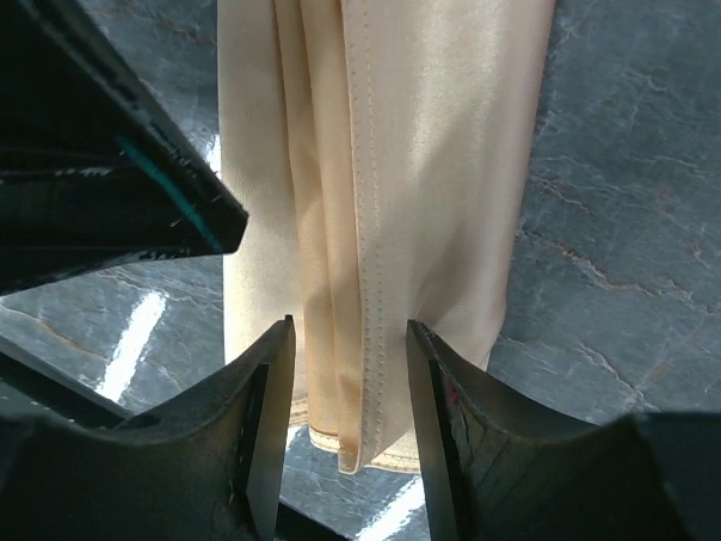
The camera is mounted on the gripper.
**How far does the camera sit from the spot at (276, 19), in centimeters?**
The spot at (276, 19) sits about 13.1 cm away.

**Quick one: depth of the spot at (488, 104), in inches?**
Estimated at 5.1 in.

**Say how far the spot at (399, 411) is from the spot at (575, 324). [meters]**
Somewhere around 0.069 m.

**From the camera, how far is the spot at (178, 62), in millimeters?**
Depth: 148 mm.

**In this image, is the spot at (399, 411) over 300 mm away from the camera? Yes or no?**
no

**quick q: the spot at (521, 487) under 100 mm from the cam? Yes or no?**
yes

